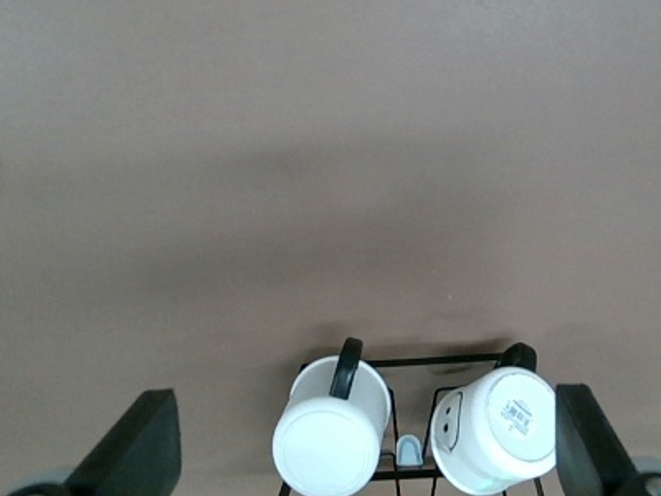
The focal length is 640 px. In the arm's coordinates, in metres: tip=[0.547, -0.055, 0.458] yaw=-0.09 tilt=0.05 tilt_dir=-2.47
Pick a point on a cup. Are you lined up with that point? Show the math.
Cup: at (493, 427)
Where the gripper would land: (412, 155)
Offset right in the picture ≈ 0.065 m
Offset up in the picture ≈ -0.200 m
Picture right, in the arm's axes = (cos(yaw), sin(yaw)) = (cos(-0.09), sin(-0.09)) = (0.996, -0.090)
Picture up, in the arm's axes = (-sin(yaw), cos(yaw)) = (0.090, 0.996)
Move = offset right × picture right + offset up × picture up = 0.065 × (0.996, -0.090) + (-0.200) × (0.090, 0.996) = (0.047, -0.205) m
Target = tip + move = (0.547, -0.055) + (0.047, -0.205) = (0.594, -0.260) m
Distance to move = √(0.047² + (-0.205)²) = 0.210 m
Lined up (within 0.02 m)? 0.210 ≥ 0.02, so no
